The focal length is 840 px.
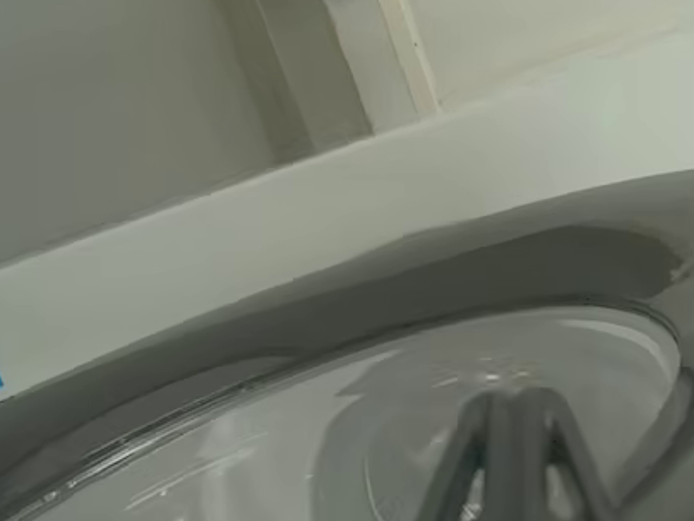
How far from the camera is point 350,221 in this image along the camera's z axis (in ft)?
1.643

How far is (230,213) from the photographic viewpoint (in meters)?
0.515

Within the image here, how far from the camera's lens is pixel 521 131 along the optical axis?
0.465 m

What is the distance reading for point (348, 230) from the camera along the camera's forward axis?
1.646ft

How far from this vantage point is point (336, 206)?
50.1 cm

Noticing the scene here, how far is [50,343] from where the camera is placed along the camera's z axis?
567mm

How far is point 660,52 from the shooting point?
43.8cm

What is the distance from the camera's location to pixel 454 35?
4.586ft

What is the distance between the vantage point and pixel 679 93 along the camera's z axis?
44.3 cm
